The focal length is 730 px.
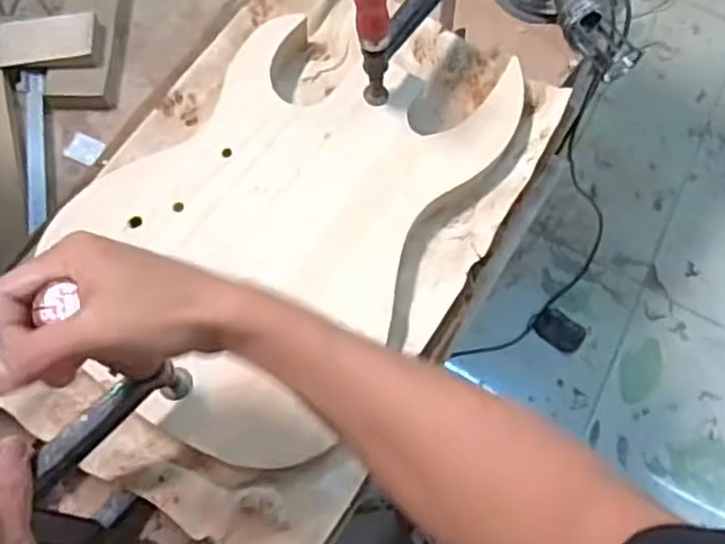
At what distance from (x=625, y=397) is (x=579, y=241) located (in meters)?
0.33

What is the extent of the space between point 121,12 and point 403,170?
18.03 inches

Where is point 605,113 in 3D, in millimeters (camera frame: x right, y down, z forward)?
(565, -373, 1617)

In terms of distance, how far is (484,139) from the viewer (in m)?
0.66

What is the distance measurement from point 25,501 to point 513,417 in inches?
12.09

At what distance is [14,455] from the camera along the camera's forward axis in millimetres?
488

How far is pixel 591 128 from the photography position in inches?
63.20

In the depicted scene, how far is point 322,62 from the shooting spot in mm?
721

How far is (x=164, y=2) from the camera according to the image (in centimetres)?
90.0

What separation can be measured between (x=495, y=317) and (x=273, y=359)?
1.14 metres

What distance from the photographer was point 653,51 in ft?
5.53

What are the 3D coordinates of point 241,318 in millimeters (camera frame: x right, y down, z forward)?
(-63, 22, 399)

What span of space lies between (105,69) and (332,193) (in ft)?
1.25

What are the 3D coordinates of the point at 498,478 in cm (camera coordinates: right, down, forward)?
(7.0, 10.1, 37.4)

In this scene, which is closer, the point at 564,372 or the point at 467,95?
the point at 467,95

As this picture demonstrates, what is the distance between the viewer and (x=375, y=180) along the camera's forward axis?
0.65 metres

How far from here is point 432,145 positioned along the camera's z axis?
0.66 metres

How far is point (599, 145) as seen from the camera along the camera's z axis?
5.263 feet

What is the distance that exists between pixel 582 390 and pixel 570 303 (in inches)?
6.88
